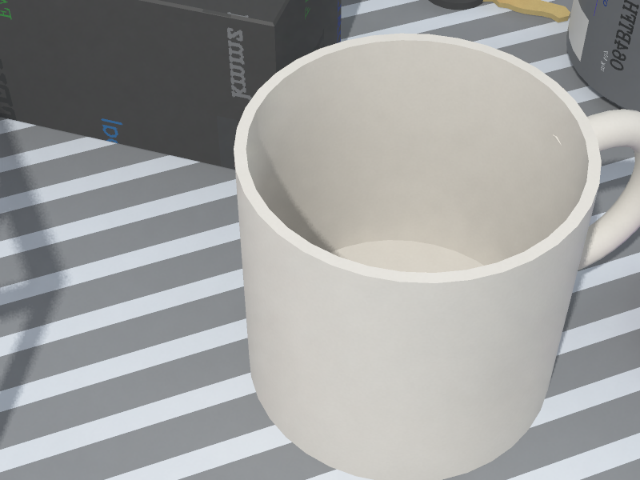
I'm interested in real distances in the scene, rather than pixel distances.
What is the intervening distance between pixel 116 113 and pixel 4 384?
0.346ft

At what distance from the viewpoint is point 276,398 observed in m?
0.311

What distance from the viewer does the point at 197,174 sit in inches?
15.43

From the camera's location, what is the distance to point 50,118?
1.321 ft

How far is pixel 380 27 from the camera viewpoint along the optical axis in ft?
1.470

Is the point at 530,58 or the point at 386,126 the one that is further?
the point at 530,58

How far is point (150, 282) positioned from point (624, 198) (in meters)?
0.146

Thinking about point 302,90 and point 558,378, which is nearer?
point 302,90

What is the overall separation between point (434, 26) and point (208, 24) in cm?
12.8

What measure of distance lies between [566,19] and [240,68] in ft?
0.510

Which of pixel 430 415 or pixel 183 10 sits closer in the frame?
pixel 430 415

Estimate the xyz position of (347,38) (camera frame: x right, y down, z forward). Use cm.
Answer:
(1.1, -7.8, 44.3)

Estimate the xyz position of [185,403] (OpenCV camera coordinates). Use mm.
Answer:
(-39, 47, 328)

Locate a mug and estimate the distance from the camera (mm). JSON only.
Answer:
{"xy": [422, 200], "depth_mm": 351}

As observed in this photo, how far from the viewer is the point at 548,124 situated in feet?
0.986

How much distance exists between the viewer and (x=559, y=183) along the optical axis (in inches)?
11.96

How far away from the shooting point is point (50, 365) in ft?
1.105

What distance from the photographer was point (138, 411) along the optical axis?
1.069ft
